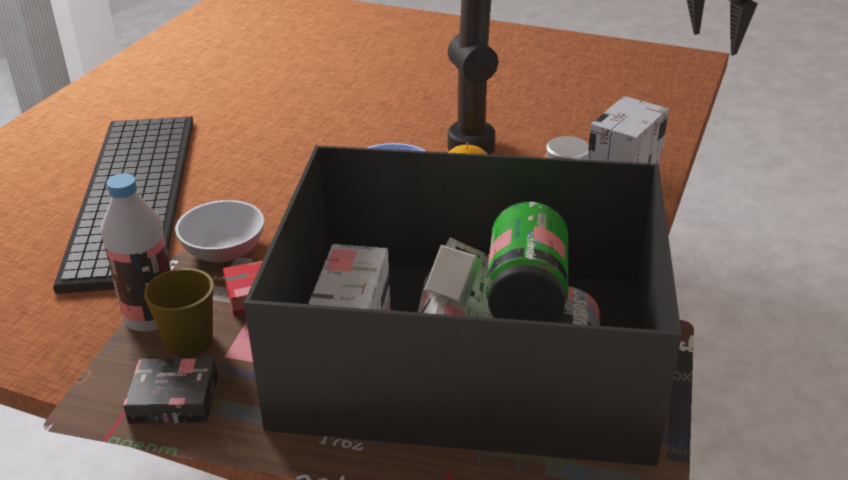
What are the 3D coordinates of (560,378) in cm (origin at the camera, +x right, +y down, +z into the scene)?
(12.8, 13.0, 89.5)

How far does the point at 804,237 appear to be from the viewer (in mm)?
2546

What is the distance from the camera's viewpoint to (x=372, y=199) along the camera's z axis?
45.84 inches

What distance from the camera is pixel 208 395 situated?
100.9cm

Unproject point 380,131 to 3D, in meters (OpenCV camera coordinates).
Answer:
(-0.069, -0.172, 1.516)

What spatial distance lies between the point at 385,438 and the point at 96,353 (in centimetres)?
36.3

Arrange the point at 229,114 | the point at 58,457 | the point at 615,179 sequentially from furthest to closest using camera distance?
the point at 58,457 > the point at 229,114 > the point at 615,179

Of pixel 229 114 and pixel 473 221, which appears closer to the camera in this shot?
pixel 473 221

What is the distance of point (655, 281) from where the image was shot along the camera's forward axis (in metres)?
1.017

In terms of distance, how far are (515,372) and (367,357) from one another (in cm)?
14.1

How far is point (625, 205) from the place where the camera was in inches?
44.18

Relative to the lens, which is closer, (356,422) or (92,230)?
(356,422)

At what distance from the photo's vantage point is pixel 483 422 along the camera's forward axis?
0.941m

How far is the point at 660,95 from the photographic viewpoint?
1.606 meters

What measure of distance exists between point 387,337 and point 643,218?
1.290ft

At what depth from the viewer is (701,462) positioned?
1913 mm

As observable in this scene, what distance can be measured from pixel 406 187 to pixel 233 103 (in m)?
0.569
